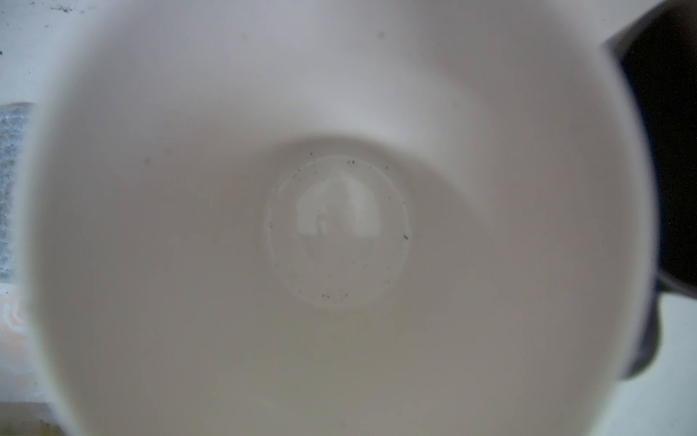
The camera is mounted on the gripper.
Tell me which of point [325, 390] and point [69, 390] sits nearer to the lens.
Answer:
Point [69, 390]
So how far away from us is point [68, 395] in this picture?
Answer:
Approximately 1.9 inches
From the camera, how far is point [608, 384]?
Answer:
Approximately 2.1 inches
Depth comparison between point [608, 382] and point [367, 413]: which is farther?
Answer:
Point [367, 413]
